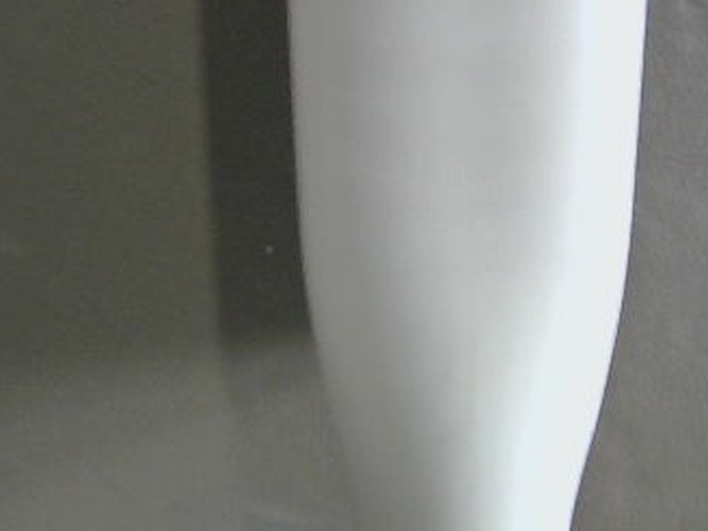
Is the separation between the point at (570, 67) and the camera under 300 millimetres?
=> Yes.
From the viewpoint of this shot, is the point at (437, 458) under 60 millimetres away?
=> No.
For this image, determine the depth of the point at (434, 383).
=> 127 millimetres.
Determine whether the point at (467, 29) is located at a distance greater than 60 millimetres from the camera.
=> Yes.
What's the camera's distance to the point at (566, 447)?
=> 125 millimetres.
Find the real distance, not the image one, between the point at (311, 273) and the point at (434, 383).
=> 24 millimetres.
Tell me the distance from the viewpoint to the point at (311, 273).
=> 138 millimetres.
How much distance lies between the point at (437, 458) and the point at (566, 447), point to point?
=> 16 millimetres.
